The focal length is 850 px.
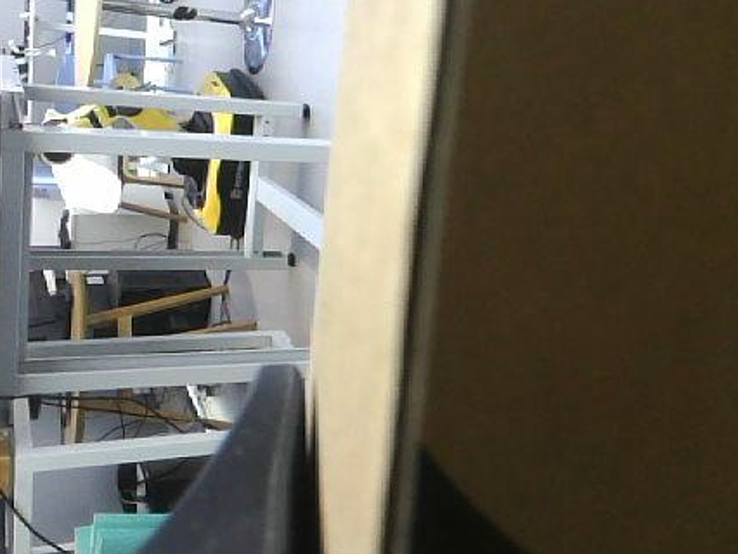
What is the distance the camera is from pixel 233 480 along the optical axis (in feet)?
0.29

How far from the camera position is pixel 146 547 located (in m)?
0.08

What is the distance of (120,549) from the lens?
1.62 meters

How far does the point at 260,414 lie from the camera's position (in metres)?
0.10
